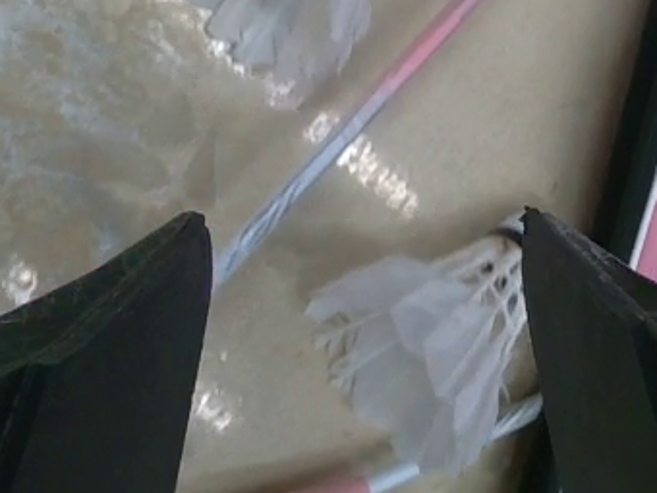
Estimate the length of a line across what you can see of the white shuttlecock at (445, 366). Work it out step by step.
True span ≈ 6.4 cm
Endpoints: (411, 259), (475, 459)
Apparent span = √((475 - 411)² + (459 - 259)²) = 210 px
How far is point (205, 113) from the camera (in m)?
0.222
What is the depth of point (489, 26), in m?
0.249
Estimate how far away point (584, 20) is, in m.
0.259
